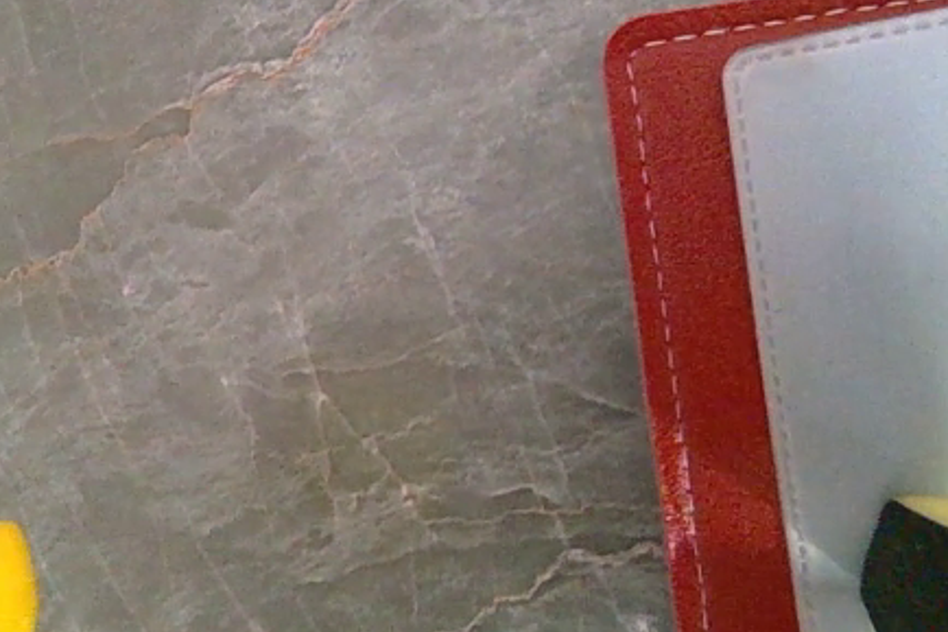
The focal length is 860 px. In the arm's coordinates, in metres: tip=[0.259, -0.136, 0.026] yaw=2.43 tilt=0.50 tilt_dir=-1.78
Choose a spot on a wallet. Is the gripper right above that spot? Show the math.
Wallet: pixel (883, 178)
Going straight down, the gripper lands at: (488, 490)
Error right in the picture ≈ 0.047 m
Error up in the picture ≈ 0.039 m
Picture right, in the arm's axes = (cos(yaw), sin(yaw)) = (cos(2.43), sin(2.43)) = (-0.757, 0.653)
Picture up, in the arm's axes = (-sin(yaw), cos(yaw)) = (-0.653, -0.757)
Move = error right × picture right + error up × picture up = 0.047 × (-0.757, 0.653) + 0.039 × (-0.653, -0.757) = (-0.061, 0.001) m
Target = tip + move = (0.259, -0.136) + (-0.061, 0.001) = (0.198, -0.135) m
Distance to move = √((-0.061)² + 0.001²) = 0.061 m
Lined up (within 0.02 m)? 0.061 ≥ 0.02, so no
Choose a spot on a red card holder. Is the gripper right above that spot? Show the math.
Red card holder: pixel (724, 528)
Going straight down, the gripper lands at: (488, 490)
Error right in the picture ≈ 0.029 m
Error up in the picture ≈ -0.001 m
Picture right, in the arm's axes = (cos(yaw), sin(yaw)) = (cos(2.43), sin(2.43)) = (-0.757, 0.653)
Picture up, in the arm's axes = (-sin(yaw), cos(yaw)) = (-0.653, -0.757)
Move = error right × picture right + error up × picture up = 0.029 × (-0.757, 0.653) + (-0.001) × (-0.653, -0.757) = (-0.021, 0.020) m
Target = tip + move = (0.259, -0.136) + (-0.021, 0.020) = (0.238, -0.116) m
Distance to move = √((-0.021)² + 0.020²) = 0.029 m
Lined up (within 0.02 m)? 0.029 ≥ 0.02, so no
